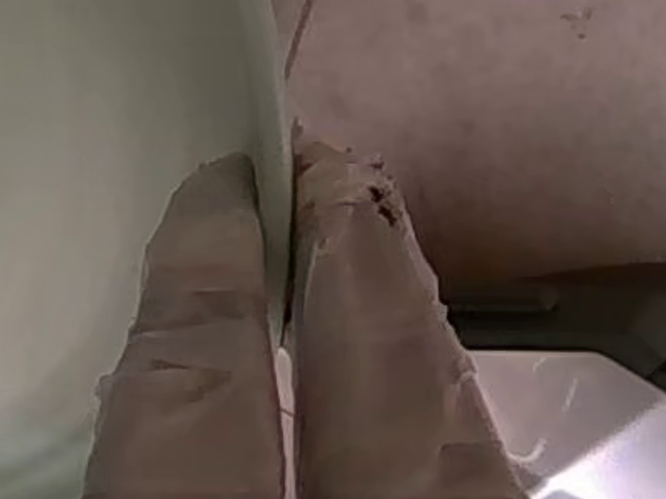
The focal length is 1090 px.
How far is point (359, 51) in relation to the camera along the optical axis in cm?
70.8

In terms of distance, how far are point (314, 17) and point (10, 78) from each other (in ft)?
1.851

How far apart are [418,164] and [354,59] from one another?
81 millimetres

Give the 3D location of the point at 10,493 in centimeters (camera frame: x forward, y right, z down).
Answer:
(18.6, -5.7, 4.3)

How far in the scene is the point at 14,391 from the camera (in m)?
0.185

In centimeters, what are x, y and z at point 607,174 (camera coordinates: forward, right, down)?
(70.4, 16.7, -4.7)

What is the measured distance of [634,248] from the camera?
71.9 cm

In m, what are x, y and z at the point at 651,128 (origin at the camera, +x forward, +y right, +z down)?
(0.686, 0.188, -0.073)

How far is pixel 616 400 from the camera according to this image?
500 mm

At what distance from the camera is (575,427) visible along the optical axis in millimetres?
503

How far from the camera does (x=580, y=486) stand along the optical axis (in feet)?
1.660

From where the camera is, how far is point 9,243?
0.174 m

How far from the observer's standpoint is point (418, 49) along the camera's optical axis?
698 millimetres

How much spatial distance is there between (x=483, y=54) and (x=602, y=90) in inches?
2.93

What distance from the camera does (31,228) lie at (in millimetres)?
170
